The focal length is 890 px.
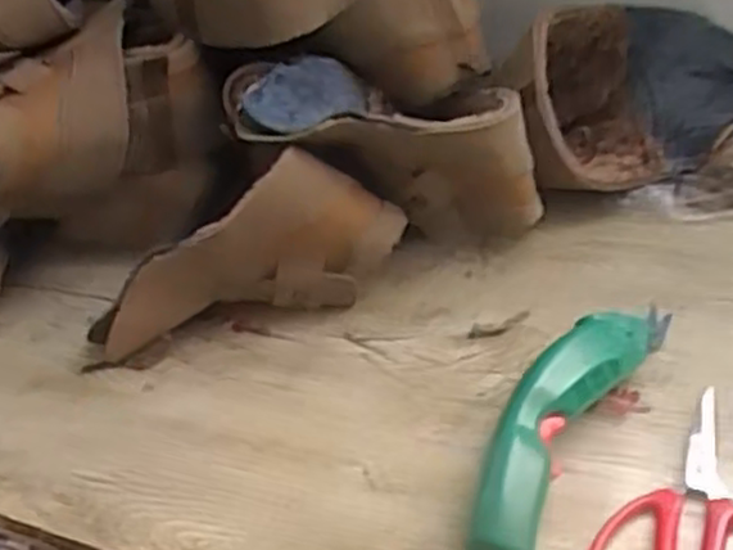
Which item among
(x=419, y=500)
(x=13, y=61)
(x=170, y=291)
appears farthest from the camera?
(x=13, y=61)

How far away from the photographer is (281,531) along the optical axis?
0.541 metres

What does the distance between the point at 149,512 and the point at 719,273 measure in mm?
453

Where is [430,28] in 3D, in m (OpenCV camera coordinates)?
(0.055, -0.212, 0.768)

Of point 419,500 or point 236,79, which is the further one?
point 236,79

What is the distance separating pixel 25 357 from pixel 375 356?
0.293 meters

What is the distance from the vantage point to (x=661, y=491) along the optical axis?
517 millimetres

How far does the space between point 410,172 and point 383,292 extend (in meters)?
0.102

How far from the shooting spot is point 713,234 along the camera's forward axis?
72.5 cm

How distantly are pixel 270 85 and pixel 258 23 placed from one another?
0.052 m

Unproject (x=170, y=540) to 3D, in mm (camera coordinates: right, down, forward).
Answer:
(-121, 163, 550)

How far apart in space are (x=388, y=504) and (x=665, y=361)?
0.717 feet

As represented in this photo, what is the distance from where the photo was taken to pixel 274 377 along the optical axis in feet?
2.166

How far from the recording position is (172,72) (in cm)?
76.2

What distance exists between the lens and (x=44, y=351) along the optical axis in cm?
73.2

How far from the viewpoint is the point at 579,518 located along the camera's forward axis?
51.5 cm

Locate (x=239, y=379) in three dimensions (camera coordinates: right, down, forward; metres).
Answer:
(-0.095, 0.078, 0.665)

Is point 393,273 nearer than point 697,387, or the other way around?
point 697,387

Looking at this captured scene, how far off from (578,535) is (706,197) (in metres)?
0.360

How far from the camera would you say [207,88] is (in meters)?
0.788

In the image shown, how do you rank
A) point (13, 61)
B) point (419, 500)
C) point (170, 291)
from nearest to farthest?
point (419, 500), point (170, 291), point (13, 61)

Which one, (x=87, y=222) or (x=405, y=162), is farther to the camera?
(x=87, y=222)

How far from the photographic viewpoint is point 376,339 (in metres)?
0.678
